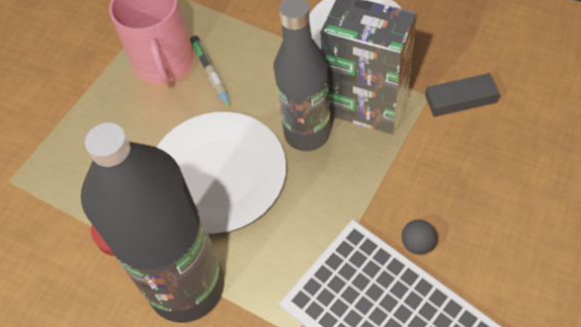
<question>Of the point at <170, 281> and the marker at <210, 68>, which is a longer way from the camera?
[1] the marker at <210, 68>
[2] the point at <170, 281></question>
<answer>1</answer>
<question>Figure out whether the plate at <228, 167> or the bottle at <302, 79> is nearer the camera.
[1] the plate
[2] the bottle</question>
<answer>2</answer>
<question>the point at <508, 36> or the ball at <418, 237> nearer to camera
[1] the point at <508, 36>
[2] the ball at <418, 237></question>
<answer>2</answer>
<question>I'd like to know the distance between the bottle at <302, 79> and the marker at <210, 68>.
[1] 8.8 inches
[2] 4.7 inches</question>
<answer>1</answer>
